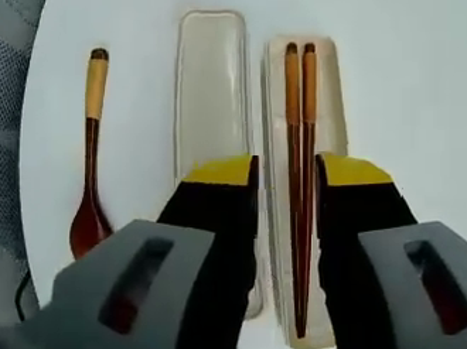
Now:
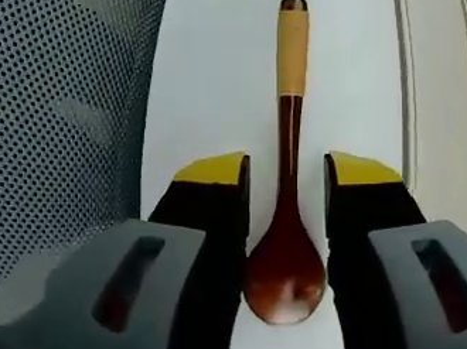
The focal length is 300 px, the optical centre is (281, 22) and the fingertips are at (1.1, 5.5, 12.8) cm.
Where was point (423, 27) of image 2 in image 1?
[195, 68]
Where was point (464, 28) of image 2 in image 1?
[236, 67]
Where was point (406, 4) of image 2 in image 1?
[183, 49]
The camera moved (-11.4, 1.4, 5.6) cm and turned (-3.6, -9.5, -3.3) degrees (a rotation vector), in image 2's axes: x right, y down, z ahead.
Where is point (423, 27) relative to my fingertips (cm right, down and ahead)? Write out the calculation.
Match in image 1: (195, 68)
Lens distortion: too large to triangulate
Estimated depth ≈ 16.5 cm
Right of the camera ≈ 8.5 cm
Down from the camera ≈ 0.3 cm
From the fingertips = (right, down, depth) − fingertips = (8.5, 0.3, 16.5) − (1.1, 5.5, 12.8) = (7.4, -5.2, 3.7) cm
Between the fingers? no
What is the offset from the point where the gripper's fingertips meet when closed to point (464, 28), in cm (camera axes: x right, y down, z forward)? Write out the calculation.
Match in image 1: (236, 67)
Lens distortion: too large to triangulate
Estimated depth ≈ 16.6 cm
Right of the camera ≈ 11.7 cm
Down from the camera ≈ 0.4 cm
From the fingertips = (right, down, depth) − fingertips = (11.7, 0.4, 16.6) − (1.1, 5.5, 12.8) = (10.6, -5.1, 3.8) cm
Between the fingers? no
